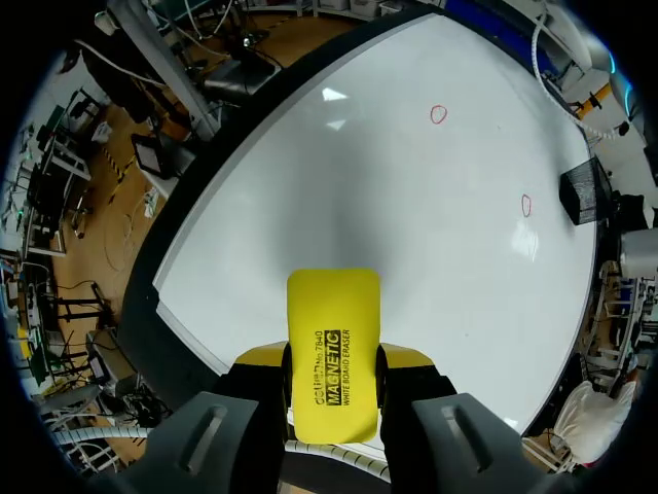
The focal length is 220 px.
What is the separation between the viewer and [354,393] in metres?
0.085

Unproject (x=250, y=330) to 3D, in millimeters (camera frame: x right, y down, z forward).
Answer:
(-77, 73, 180)

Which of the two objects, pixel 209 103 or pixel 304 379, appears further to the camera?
pixel 209 103

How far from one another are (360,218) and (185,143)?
1045mm

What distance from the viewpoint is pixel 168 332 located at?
17.9cm

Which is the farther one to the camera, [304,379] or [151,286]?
[151,286]

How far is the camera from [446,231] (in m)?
0.189

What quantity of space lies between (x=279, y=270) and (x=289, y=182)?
82 millimetres

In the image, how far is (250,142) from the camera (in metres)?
0.202

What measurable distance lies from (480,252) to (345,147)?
174 millimetres

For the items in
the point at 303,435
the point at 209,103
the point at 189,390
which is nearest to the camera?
the point at 303,435

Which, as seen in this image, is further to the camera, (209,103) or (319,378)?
(209,103)

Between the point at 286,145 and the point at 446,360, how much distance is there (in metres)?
0.272

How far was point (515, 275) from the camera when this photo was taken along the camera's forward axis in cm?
18.4

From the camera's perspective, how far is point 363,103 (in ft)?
0.675

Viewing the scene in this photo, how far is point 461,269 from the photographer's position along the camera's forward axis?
18.6 centimetres

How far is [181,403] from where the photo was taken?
17.0 centimetres

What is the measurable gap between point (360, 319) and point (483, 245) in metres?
0.175

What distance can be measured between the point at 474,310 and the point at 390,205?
0.137m

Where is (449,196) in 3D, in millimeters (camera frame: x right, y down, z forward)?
(117, -57, 193)

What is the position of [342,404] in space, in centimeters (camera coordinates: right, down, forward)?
(0.4, 7.2, 8.4)

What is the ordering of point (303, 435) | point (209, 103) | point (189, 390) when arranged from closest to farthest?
point (303, 435), point (189, 390), point (209, 103)

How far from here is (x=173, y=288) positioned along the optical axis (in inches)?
7.25
